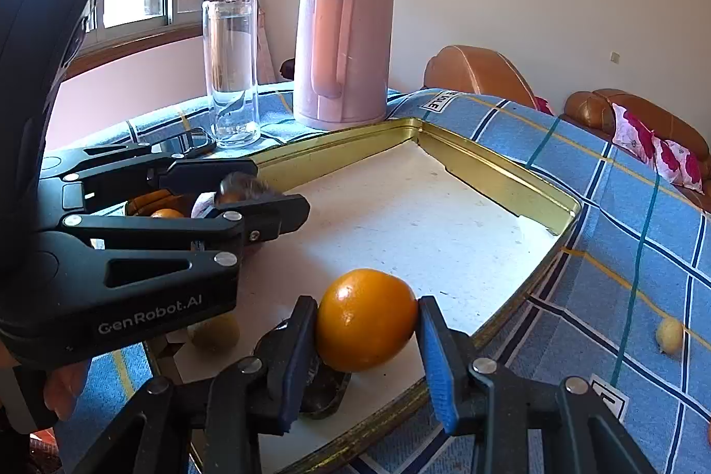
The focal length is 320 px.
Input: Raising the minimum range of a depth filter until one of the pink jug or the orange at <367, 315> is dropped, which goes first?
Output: The orange
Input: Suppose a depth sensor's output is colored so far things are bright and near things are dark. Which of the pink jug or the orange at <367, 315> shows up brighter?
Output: The pink jug
